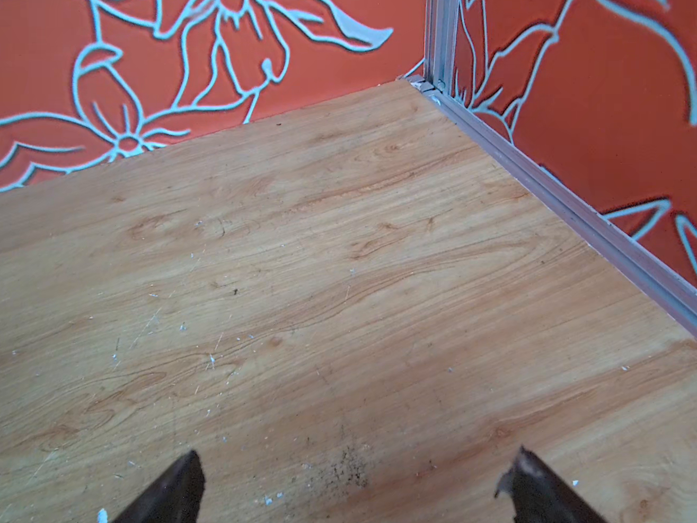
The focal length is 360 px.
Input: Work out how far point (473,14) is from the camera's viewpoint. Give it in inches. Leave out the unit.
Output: 18.4
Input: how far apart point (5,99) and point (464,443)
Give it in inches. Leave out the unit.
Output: 23.1
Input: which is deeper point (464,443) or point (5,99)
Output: point (5,99)
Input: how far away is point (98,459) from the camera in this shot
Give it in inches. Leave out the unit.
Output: 8.9
